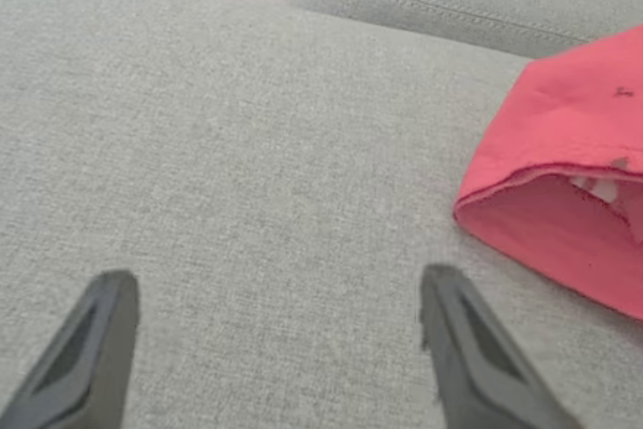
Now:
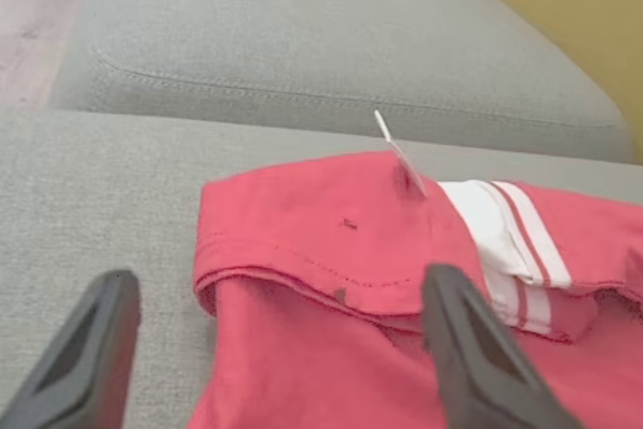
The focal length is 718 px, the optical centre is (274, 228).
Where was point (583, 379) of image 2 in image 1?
out of view
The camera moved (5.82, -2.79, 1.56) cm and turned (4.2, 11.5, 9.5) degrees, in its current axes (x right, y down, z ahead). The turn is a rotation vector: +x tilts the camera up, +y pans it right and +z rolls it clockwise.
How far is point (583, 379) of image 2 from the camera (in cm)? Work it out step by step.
Match in image 1: out of view, so can't triangulate
Depth by eye ~ 27.3 cm
